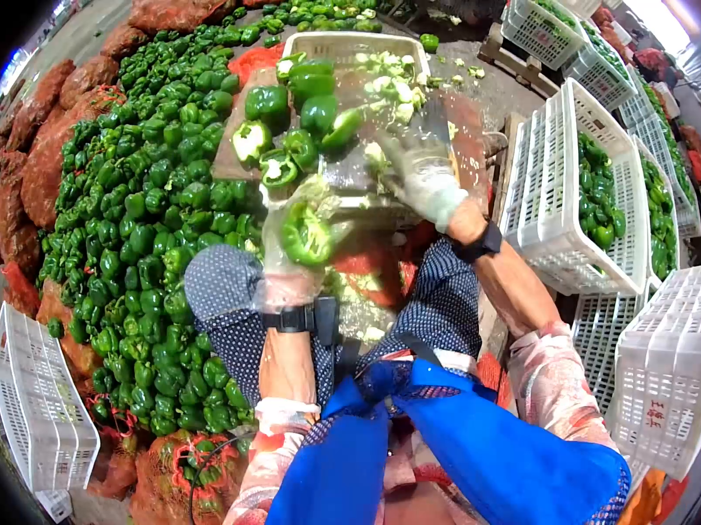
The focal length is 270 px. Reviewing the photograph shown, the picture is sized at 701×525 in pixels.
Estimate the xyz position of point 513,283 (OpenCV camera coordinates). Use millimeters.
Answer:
(185, 23, 266)

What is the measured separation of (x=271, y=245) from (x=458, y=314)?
35.8cm

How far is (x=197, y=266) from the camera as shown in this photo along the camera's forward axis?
31.1 cm

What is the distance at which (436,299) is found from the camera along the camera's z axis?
0.498 meters

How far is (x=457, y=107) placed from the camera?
496 mm

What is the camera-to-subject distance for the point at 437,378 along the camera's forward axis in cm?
34.5

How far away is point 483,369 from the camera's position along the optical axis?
1.752 feet

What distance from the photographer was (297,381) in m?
0.323

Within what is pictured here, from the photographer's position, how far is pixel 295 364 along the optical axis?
0.328 meters

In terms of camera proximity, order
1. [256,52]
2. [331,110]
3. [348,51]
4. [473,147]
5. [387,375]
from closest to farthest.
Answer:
[387,375]
[331,110]
[473,147]
[348,51]
[256,52]

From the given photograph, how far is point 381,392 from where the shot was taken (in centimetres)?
33.7

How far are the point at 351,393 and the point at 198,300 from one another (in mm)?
229

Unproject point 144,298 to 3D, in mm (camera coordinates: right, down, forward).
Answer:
(-566, 92, 572)

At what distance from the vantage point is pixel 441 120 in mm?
473

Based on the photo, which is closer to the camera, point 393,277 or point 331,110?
point 331,110

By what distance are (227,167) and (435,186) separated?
1.193ft

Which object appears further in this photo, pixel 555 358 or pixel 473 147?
pixel 473 147

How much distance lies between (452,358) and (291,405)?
281 mm

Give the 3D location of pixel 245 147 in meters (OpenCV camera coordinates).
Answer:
(-0.184, -0.201, 0.413)

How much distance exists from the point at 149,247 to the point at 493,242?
2.530 feet

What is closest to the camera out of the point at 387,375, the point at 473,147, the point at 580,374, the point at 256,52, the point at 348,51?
the point at 580,374

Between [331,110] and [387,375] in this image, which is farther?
[331,110]

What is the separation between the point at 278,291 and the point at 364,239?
1.160 ft
